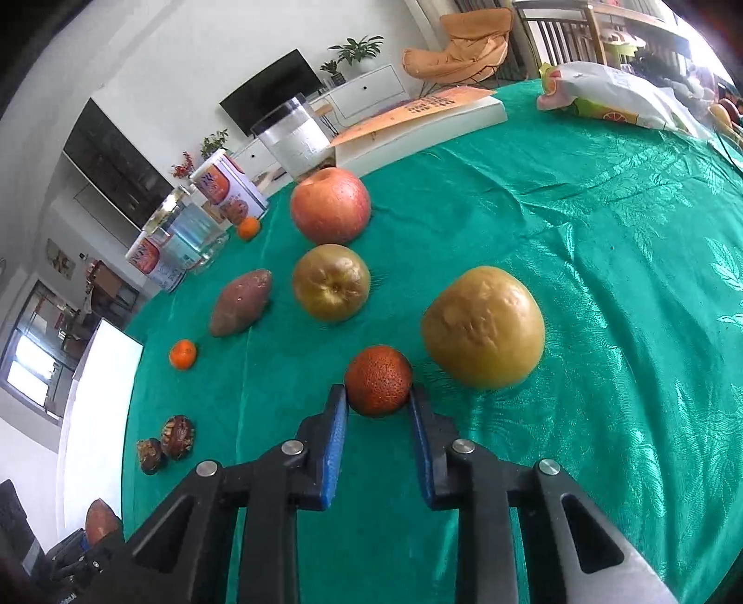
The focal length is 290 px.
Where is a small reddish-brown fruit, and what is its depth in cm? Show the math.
Position in the image: (377, 380)
Edges: (378, 345), (378, 417)
Span in the image = 417 − 345 = 72 px
True span ≈ 3.0 cm
Depth = focal length × true span ÷ span in the image = 290 × 3.0 ÷ 72 = 12.1 cm
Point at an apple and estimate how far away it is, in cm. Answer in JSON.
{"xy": [329, 206], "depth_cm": 19.9}
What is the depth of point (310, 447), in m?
0.081
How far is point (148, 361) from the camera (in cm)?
34.2
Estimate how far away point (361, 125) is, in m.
0.323
